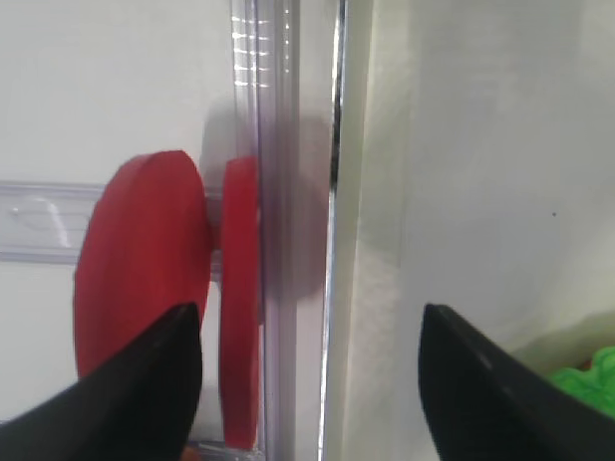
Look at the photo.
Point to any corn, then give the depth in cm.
no corn in this image

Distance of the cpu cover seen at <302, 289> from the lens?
not in frame

